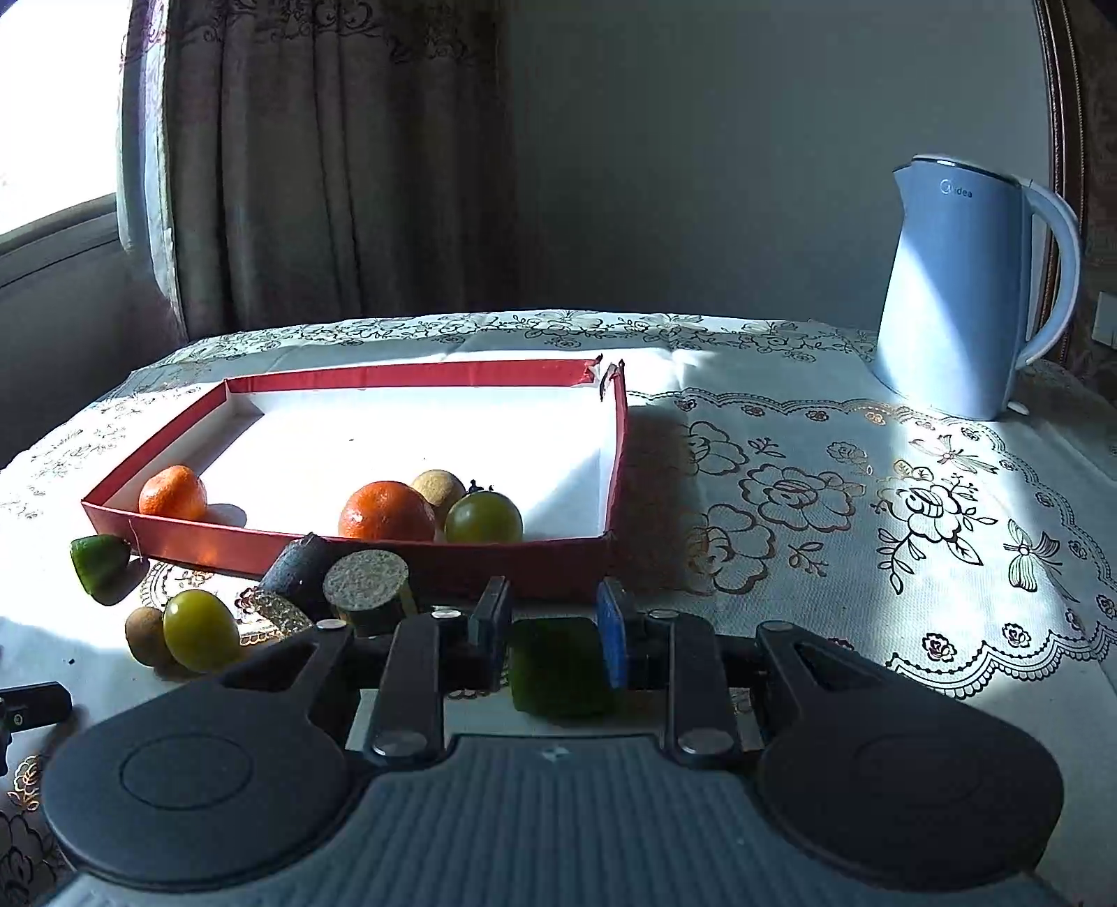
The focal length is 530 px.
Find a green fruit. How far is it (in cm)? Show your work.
Pixel: (484, 517)
Edge pixels: (447, 514), (520, 514)
Size in pixels = 520 - 447 = 73 px
Physical size ≈ 3.1 cm
Depth = focal length * physical size / size in pixels = 530 * 3.1 / 73 = 22.5 cm
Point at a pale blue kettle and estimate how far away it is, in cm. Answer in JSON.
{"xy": [971, 294], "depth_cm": 31.7}
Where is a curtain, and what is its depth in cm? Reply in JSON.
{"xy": [336, 161], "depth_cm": 76.1}
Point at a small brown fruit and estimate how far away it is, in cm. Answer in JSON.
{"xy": [438, 487], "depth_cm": 24.5}
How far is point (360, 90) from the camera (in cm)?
73.2
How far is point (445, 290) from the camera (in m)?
1.15
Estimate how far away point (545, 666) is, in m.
0.15
